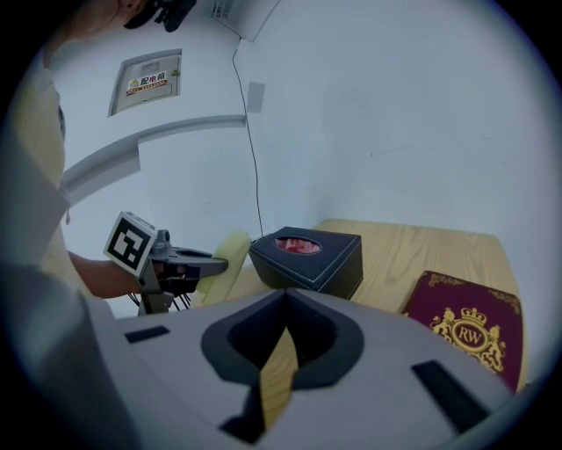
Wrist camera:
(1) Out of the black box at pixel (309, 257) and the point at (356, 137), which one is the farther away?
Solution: The point at (356, 137)
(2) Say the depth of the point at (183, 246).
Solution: 62 cm
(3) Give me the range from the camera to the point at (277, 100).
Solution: 58 cm
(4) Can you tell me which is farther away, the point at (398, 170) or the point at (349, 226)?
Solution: The point at (349, 226)
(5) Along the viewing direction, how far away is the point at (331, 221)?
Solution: 56 cm
